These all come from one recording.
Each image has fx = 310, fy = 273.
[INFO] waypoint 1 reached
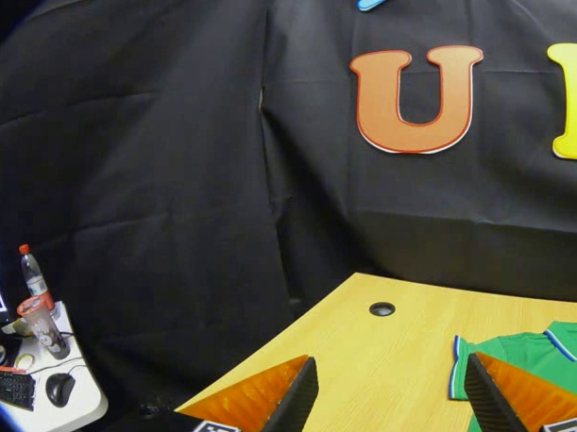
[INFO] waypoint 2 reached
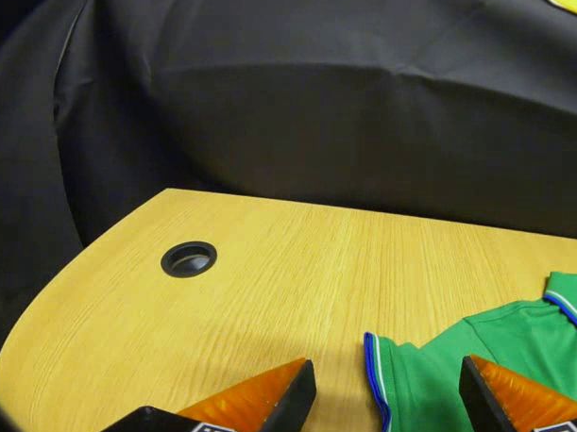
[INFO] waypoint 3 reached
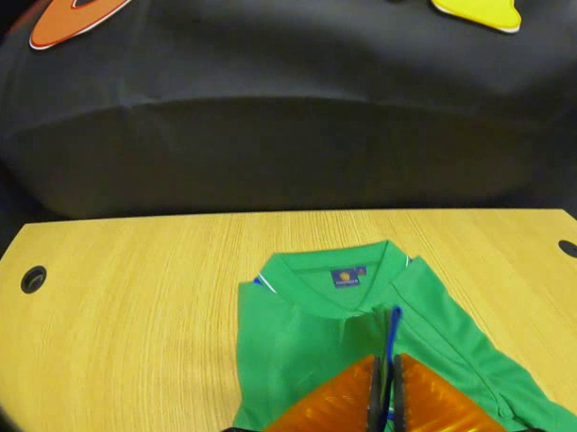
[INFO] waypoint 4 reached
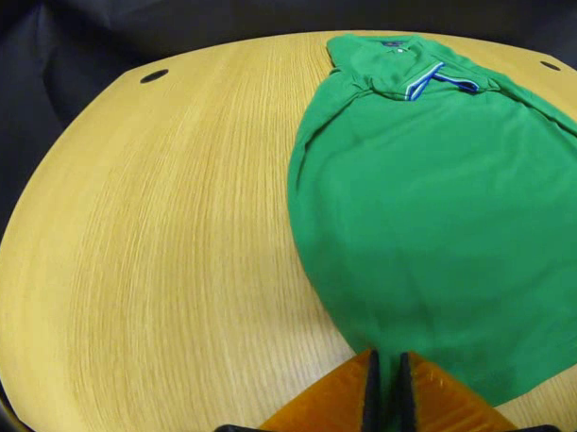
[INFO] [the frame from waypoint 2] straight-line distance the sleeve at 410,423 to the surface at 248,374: 9.4 cm
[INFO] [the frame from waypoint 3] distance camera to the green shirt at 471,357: 19.3 cm
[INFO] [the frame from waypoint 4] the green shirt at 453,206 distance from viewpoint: 17.0 cm
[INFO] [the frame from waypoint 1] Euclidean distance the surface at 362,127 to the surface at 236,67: 38.8 cm
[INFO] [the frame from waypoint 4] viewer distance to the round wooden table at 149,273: 17.9 cm
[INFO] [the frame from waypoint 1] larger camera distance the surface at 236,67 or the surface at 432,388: the surface at 236,67
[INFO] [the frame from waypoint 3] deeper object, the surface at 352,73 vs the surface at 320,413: the surface at 352,73
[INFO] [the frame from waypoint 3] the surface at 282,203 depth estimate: 41.6 cm
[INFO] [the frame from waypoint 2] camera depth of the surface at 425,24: 22.4 cm
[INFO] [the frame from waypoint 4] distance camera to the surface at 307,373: 12.6 cm
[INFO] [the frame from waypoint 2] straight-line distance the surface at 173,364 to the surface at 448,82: 34.6 cm
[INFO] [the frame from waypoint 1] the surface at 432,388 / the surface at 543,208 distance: 42.4 cm
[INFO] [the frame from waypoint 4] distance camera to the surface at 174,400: 12.5 cm
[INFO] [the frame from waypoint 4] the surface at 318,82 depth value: 32.2 cm
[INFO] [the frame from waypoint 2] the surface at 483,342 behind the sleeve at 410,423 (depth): 4.2 cm
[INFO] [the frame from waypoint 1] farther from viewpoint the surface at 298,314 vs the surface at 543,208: the surface at 298,314
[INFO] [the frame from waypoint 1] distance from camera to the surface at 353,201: 70.2 cm
